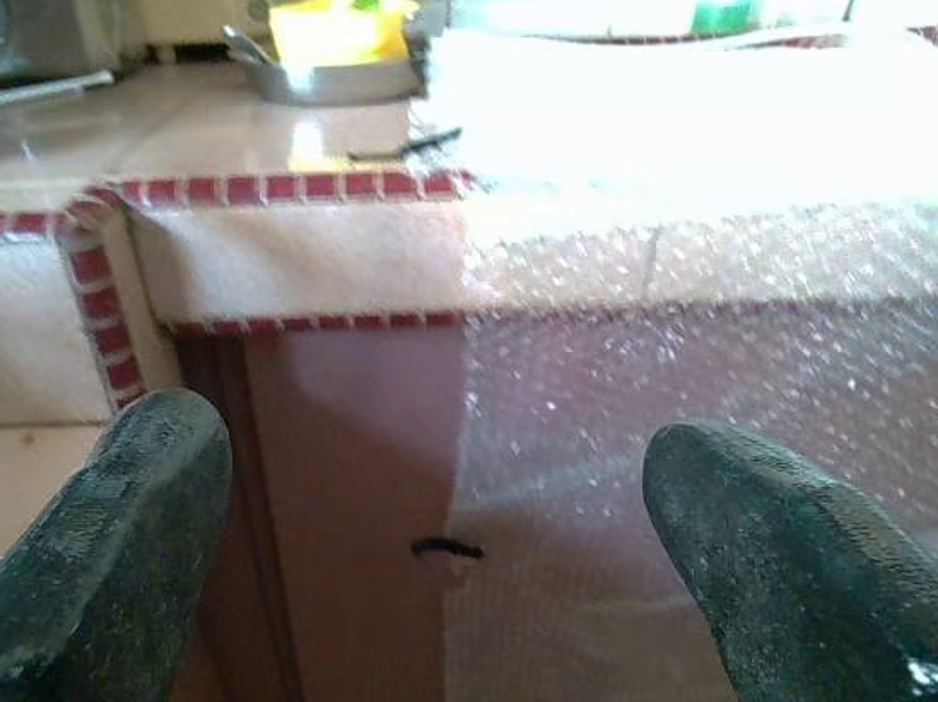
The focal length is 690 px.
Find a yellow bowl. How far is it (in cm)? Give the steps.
Location: (318, 31)
Opposite edges: (272, 31), (402, 31)
Size in the image = 402 - 272 = 130 px
Physical size: about 9.3 cm
Distance = focal length * physical size / size in the image = 690 * 9.3 / 130 = 49.4 cm
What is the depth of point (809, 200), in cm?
32.9
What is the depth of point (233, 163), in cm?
38.0
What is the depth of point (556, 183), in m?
0.33
